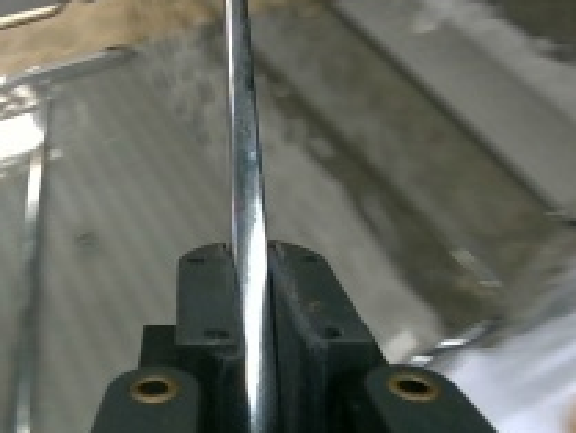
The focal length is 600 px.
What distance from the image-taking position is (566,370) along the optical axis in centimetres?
24.7

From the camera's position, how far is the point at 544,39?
14.06 inches

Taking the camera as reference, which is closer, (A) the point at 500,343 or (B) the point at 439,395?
(B) the point at 439,395

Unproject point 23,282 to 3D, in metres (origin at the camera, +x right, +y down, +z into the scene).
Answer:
(-0.108, 0.027, 0.232)

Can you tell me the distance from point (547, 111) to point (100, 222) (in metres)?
0.252

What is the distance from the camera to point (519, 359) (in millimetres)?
247

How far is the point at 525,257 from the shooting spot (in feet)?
0.681

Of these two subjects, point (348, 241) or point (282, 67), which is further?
point (282, 67)

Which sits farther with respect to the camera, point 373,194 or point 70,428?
point 373,194

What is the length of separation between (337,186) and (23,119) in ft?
0.534

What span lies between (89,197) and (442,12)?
26.7 centimetres

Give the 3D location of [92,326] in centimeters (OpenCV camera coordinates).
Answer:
(-7.7, 4.3, 22.4)

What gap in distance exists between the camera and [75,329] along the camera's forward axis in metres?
0.221

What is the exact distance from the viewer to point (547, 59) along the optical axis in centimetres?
35.9

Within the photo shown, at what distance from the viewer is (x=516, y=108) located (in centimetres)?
35.6

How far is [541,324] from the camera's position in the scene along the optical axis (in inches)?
10.06

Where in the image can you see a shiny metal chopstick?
[246, 155]
